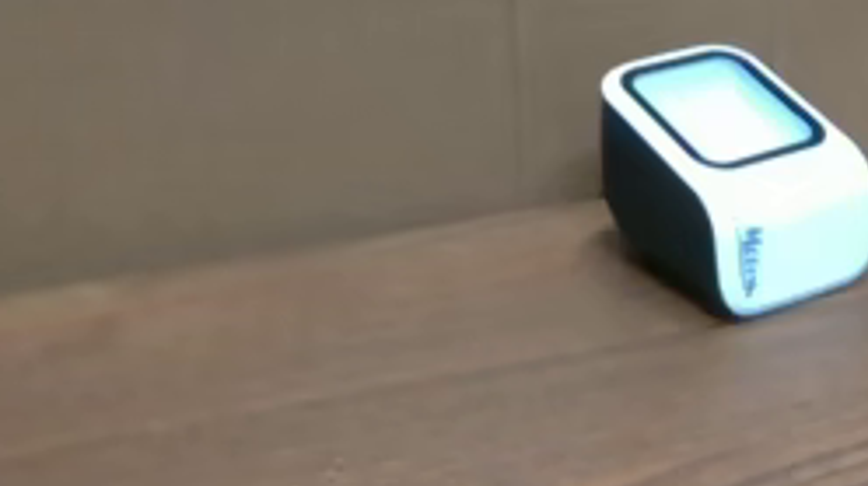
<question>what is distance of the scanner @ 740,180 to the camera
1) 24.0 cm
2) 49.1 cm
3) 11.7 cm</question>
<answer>2</answer>
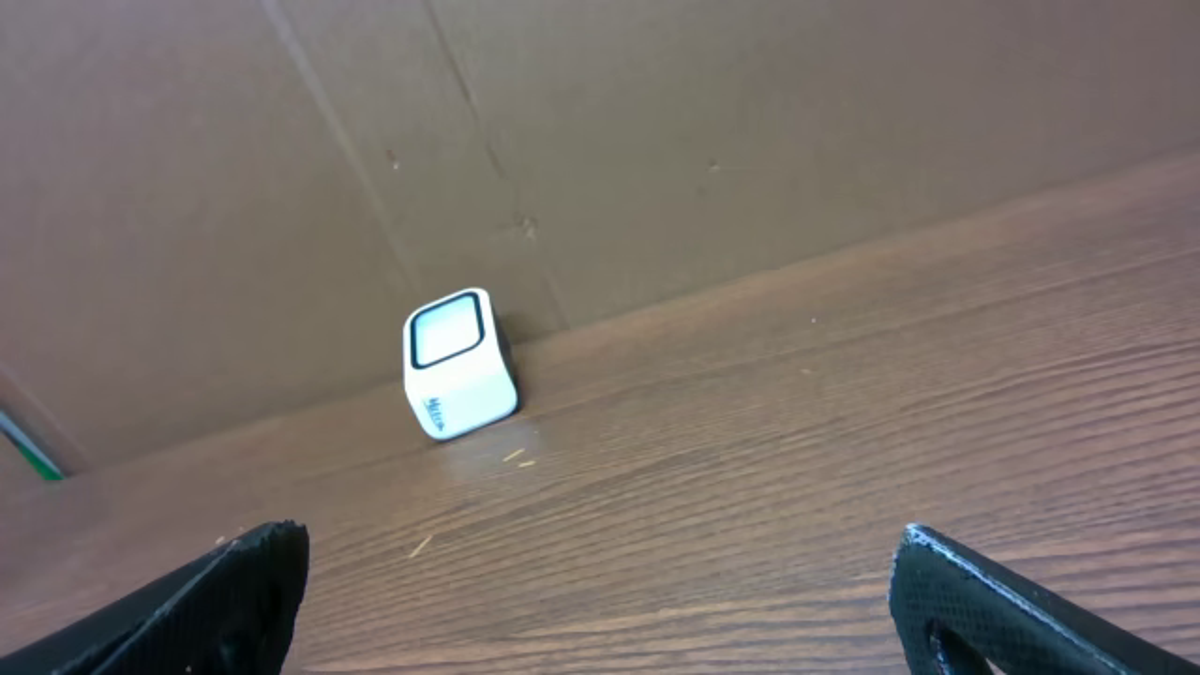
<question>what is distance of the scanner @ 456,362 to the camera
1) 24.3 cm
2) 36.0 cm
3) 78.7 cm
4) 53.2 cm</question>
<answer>4</answer>
